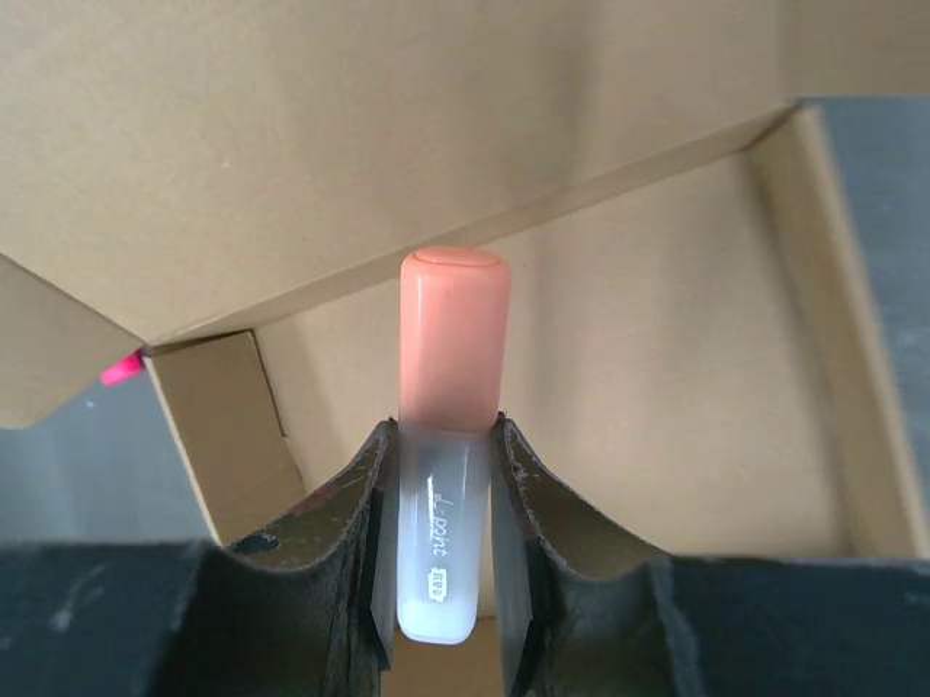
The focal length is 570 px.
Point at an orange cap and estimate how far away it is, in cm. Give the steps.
Location: (454, 289)
Endpoints: (441, 429), (458, 248)
Size in pixels = √((458 - 441)² + (429 - 248)²) = 182 px
Real size ≈ 4.1 cm
Distance from the camera = focal length · real size / size in pixels = 570 · 4.1 / 182 = 12.8 cm
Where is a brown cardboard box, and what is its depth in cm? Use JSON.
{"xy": [224, 173], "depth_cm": 17.0}
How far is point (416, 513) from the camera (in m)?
0.142
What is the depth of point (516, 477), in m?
0.104
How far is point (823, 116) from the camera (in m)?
0.205
